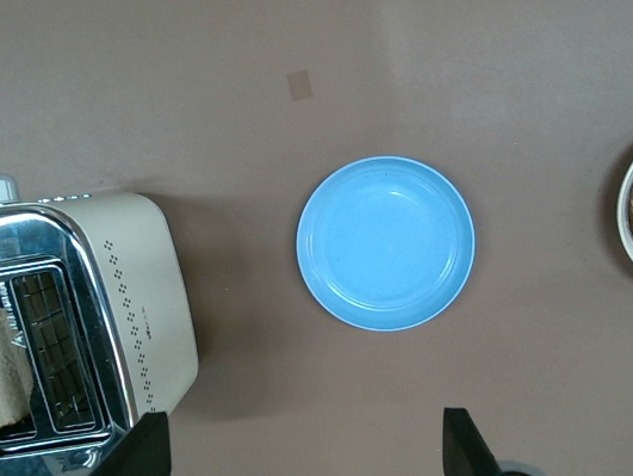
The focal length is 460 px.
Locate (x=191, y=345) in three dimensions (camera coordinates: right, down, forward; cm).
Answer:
(-14.4, 12.4, 53.9)

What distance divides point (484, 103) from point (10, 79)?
534 mm

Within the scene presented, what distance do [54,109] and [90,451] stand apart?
1.224ft

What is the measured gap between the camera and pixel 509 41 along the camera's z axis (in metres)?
0.492

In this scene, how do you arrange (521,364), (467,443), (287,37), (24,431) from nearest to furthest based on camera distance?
1. (467,443)
2. (24,431)
3. (287,37)
4. (521,364)

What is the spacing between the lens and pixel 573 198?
512 mm

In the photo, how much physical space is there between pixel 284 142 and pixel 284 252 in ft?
0.414

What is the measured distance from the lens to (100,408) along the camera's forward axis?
395mm

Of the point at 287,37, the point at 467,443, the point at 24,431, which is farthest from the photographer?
the point at 287,37

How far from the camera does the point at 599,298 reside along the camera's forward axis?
528 millimetres

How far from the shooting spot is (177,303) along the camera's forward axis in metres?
0.511

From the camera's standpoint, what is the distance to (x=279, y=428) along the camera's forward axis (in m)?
0.583

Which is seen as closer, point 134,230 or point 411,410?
point 134,230

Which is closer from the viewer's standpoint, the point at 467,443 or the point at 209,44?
the point at 467,443

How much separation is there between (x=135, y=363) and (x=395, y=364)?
29.9 centimetres

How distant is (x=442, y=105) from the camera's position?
50.8cm

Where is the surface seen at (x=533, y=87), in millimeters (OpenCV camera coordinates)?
(239, -166, 497)

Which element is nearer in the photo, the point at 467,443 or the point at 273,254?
the point at 467,443

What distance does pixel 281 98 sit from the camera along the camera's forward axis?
0.519 metres

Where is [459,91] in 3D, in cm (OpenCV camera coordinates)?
(15.8, -16.2, 50.4)

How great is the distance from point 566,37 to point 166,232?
48.9 centimetres

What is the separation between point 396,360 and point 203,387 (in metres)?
0.243

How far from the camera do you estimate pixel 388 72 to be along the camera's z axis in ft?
1.662
